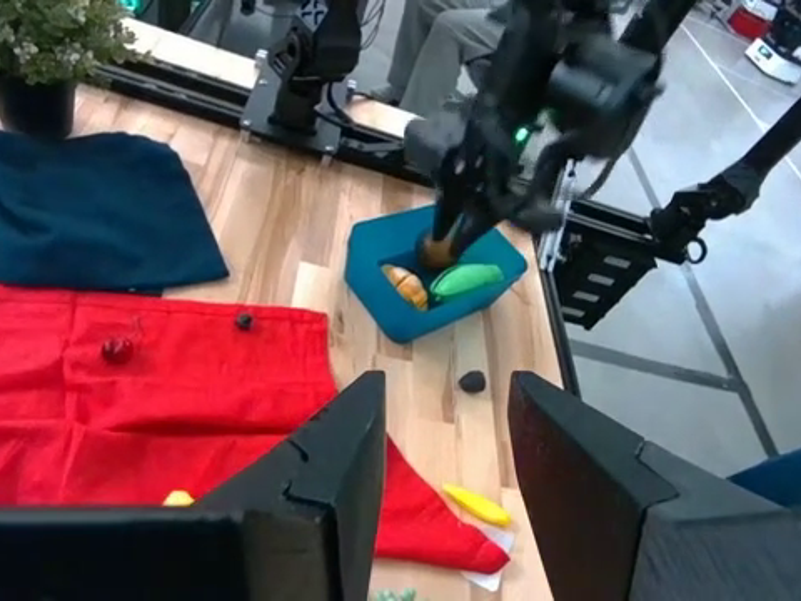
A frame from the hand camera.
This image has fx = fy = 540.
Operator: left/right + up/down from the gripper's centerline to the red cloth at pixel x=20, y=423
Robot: Left 28.5 cm, down 15.3 cm.
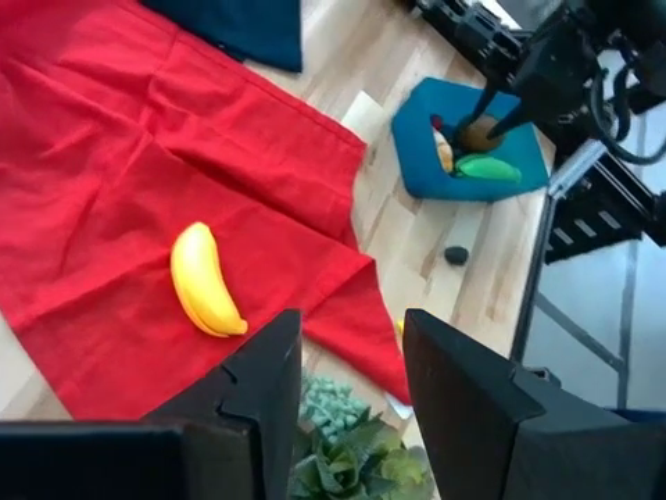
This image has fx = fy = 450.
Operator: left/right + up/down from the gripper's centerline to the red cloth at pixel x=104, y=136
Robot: Left 18.6 cm, up 2.1 cm.
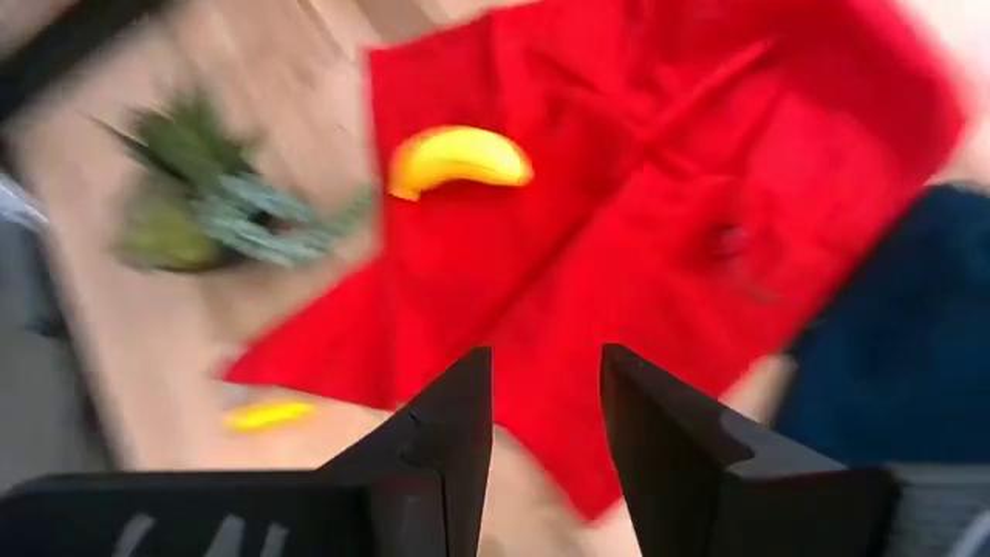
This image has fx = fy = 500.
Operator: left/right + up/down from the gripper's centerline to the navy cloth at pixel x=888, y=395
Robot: Right 20.6 cm, down 10.4 cm.
